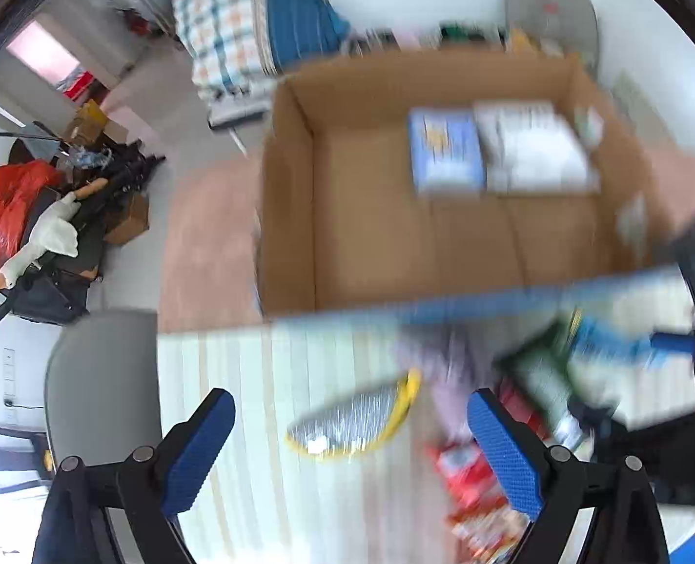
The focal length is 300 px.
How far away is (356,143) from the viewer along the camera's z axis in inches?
12.54

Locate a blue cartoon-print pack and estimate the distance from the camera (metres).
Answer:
(445, 154), 0.257 metres

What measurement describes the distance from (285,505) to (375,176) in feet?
1.16

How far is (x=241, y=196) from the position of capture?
0.34 meters

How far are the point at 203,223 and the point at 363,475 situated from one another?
0.34 m

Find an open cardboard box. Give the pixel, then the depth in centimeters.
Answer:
[289, 207], 24.1 centimeters

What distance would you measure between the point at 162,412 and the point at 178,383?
1.92 inches

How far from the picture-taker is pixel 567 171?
20.6cm

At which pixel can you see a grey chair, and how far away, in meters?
[99, 393], 0.246 meters

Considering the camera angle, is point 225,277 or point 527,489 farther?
point 225,277

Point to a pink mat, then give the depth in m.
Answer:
(201, 246), 0.335 m

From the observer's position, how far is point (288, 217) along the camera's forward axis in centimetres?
23.7

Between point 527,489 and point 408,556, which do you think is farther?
point 408,556

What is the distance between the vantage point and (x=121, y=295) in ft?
4.41

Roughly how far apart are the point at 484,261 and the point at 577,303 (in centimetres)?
10.6

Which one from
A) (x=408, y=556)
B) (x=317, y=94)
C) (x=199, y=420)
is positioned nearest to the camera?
(x=199, y=420)

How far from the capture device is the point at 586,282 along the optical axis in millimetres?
230

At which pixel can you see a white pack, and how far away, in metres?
(538, 149), 0.213 metres

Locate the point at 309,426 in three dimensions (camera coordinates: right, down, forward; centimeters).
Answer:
(-3.6, 13.3, 25.5)

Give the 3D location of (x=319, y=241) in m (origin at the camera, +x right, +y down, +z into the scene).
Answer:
(-0.027, -0.040, 0.294)

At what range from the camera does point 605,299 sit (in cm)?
22.3

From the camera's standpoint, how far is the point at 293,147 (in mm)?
267
